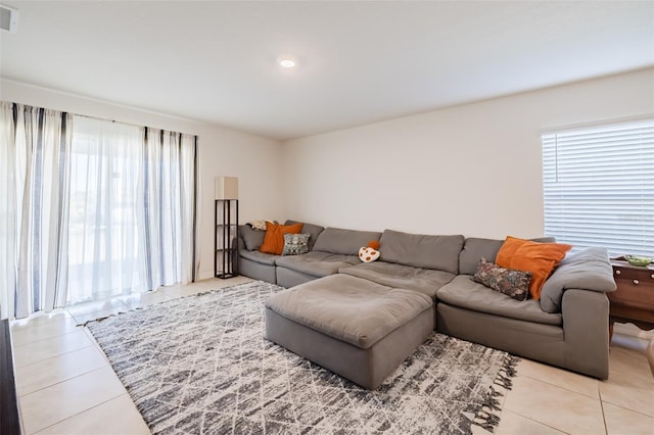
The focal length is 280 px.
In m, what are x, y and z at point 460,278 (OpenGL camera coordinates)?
(1.39, -0.63, -2.94)

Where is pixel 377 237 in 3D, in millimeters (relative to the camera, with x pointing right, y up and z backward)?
(726, -286, -4043)

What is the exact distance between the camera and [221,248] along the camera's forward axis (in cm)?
462

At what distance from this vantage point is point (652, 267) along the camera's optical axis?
2215 mm

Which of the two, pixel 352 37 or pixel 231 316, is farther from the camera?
pixel 231 316

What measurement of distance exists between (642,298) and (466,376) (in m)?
1.49

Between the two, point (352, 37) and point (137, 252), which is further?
point (137, 252)

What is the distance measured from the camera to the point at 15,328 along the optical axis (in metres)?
2.65

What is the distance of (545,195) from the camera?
2930 mm

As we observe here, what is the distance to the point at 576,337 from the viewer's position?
195cm

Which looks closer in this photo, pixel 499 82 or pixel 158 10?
pixel 158 10

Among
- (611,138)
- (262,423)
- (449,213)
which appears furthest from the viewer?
(449,213)

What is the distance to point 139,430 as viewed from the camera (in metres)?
1.50

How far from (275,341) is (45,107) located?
3418 mm

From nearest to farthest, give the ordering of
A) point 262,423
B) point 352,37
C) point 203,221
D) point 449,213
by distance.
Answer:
1. point 262,423
2. point 352,37
3. point 449,213
4. point 203,221

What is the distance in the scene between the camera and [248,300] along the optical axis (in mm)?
3422

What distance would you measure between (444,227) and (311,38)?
267 centimetres

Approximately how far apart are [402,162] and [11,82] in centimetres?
437

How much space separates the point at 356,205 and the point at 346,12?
2991 millimetres

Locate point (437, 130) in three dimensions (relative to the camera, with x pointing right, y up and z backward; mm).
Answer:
(1422, 1121, -3611)

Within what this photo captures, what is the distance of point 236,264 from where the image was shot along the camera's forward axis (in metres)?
4.64

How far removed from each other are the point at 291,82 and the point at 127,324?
2880 mm

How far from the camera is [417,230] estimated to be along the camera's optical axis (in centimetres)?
384
